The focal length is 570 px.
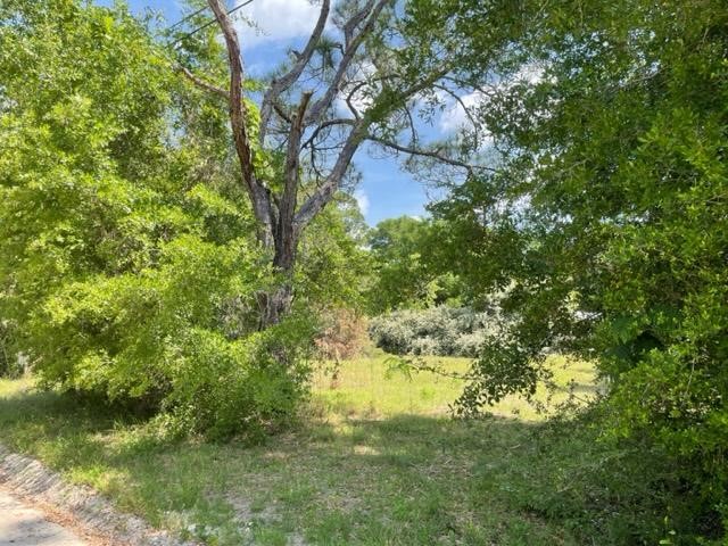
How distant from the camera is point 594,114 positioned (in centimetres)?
332

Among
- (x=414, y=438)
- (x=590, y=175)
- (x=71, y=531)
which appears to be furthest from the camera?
(x=414, y=438)

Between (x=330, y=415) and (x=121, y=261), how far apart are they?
3.96m

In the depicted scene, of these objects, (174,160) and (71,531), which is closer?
(71,531)

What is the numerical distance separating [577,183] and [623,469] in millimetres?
1992

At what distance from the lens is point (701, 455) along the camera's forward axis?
2.88 m

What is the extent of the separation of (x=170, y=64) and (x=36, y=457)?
5.77m

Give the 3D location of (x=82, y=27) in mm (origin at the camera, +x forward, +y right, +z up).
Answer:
(8383, -4157, 3620)

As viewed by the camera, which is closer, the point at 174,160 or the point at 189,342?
the point at 189,342

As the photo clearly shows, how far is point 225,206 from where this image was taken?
8.42 m

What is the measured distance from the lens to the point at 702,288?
2312 millimetres

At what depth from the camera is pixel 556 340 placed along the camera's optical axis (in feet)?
17.7

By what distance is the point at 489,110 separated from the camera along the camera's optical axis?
542 cm

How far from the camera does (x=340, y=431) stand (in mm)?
7836

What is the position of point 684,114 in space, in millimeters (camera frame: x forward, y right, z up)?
(2389, 1347, 668)

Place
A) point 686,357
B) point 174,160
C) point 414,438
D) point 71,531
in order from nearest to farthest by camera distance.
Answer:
point 686,357 < point 71,531 < point 414,438 < point 174,160

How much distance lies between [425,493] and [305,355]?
2.74 meters

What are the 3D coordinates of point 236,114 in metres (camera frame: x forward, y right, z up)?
(7.86, -1.77, 2.20)

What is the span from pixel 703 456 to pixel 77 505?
5.21 metres

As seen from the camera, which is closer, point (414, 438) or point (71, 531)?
point (71, 531)

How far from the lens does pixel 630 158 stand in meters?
2.90

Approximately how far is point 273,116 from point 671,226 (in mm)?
8577

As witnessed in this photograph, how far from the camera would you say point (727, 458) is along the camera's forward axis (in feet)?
8.35
